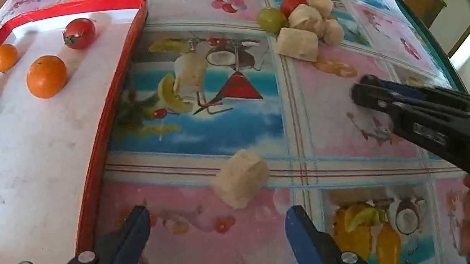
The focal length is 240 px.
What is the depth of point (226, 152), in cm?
15.2
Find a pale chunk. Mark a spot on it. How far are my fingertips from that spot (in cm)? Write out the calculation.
Where the fingertips would meet: pixel (216, 208), depth ~ 13.1 cm
Pale chunk: pixel (241, 179), depth ~ 12.5 cm
Ahead = object depth - fingertip depth = 12.5 - 13.1 = -0.6 cm
Right of the fingertips ~ 1.3 cm
Down from the fingertips ~ -1.8 cm
Total distance = sqrt(ahead**2 + right**2 + down**2) = sqrt((-0.6)**2 + 1.3**2 + (-1.8)**2) = 2.3 cm
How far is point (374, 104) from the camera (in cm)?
15.0
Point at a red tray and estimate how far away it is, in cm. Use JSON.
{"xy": [116, 98], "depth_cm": 14.3}
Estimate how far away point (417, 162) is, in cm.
16.1
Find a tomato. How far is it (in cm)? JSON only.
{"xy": [80, 33], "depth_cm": 16.3}
